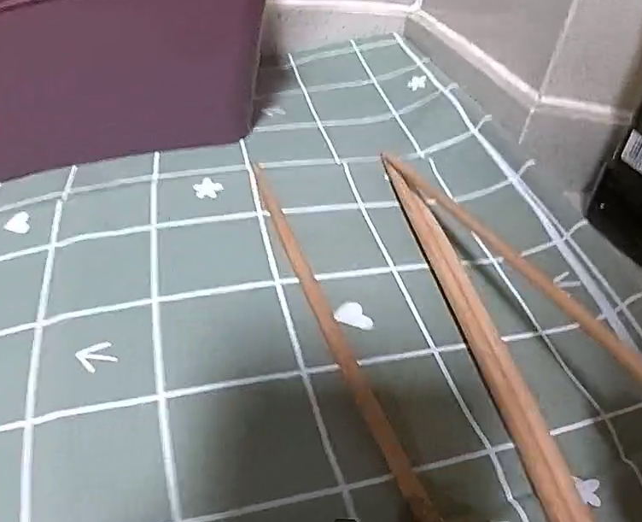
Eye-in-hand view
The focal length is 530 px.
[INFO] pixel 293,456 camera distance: 0.150 meters
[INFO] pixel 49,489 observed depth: 0.135 meters
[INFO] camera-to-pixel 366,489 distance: 0.142 meters
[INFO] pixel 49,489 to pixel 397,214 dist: 0.191 meters
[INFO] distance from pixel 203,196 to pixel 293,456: 0.146 meters
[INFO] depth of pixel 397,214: 0.254 meters
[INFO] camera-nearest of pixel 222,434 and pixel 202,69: pixel 222,434
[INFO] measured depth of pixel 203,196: 0.253 meters
